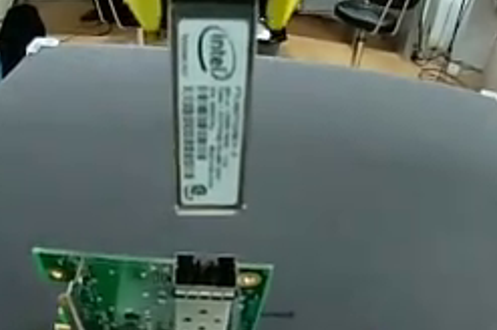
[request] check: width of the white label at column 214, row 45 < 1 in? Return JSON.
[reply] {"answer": true}
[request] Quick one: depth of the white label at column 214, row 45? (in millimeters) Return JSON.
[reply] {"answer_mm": 71}
